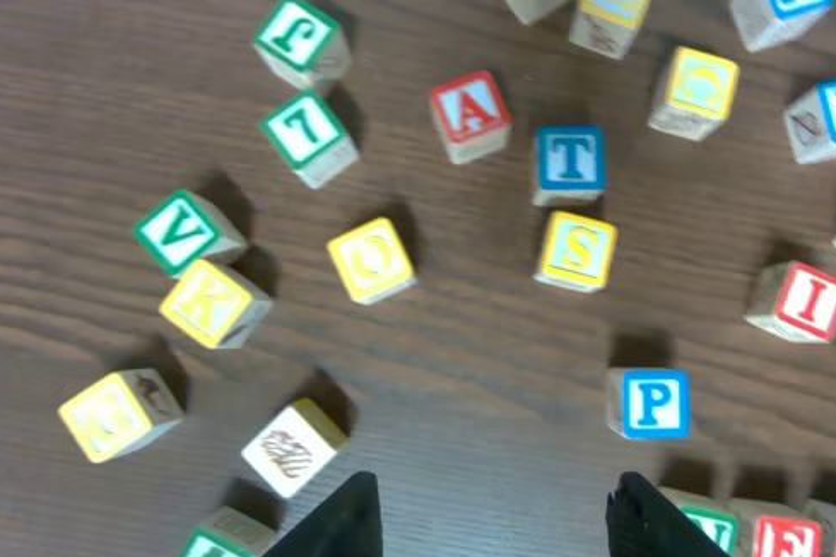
Which way should the green cube near (185,233) slide to reach the nearer side edge of the photo, right or left? -> left
Suppose a half-photo thumbnail must exclude the plain yellowish cube near (123,410). Which half, left or right, should it show? -> right
